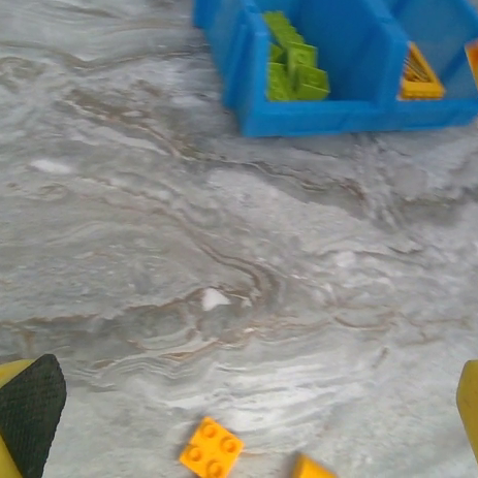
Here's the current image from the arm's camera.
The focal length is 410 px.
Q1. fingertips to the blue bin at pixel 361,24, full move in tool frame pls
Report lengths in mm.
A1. Right 110 millimetres; up 85 millimetres; forward 405 millimetres.

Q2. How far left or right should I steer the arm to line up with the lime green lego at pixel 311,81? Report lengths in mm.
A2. Right 60 millimetres.

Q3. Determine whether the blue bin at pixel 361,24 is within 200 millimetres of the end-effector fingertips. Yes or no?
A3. No.

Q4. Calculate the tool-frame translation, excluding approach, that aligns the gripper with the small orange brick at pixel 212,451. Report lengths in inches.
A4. Left 1.1 inches; down 6.7 inches.

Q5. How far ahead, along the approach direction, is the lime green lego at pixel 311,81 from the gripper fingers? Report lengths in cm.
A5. 40.0 centimetres.

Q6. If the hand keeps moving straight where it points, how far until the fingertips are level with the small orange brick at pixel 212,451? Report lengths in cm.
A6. 10.4 centimetres.

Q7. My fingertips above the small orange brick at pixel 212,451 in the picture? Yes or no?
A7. Yes.

